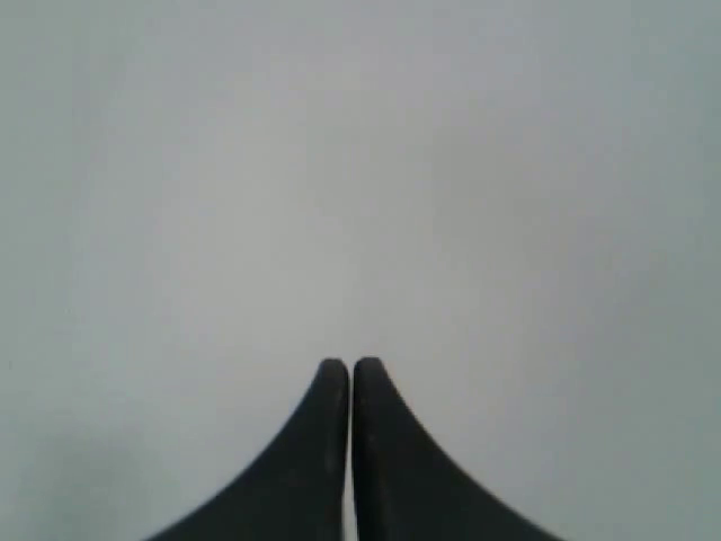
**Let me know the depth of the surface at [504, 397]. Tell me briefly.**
In camera coordinates, the surface at [504, 397] has a depth of 0.344 m.

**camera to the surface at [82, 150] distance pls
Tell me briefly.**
From where the picture was taken, the surface at [82, 150] is about 0.347 m away.

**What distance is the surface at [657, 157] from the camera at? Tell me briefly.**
The surface at [657, 157] has a depth from the camera of 0.361 m.

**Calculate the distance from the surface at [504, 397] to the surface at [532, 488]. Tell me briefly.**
The real-world distance between the surface at [504, 397] and the surface at [532, 488] is approximately 0.056 m.

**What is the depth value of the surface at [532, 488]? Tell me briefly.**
Measured from the camera, the surface at [532, 488] is 0.340 m away.

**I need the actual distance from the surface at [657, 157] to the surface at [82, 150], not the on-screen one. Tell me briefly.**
From the surface at [657, 157] to the surface at [82, 150] it is 0.363 m.

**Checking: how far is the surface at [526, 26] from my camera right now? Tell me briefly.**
Looking through the camera, the surface at [526, 26] is about 0.367 m away.

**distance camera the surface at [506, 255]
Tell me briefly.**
Seen from the camera, the surface at [506, 255] lies at a depth of 0.352 m.

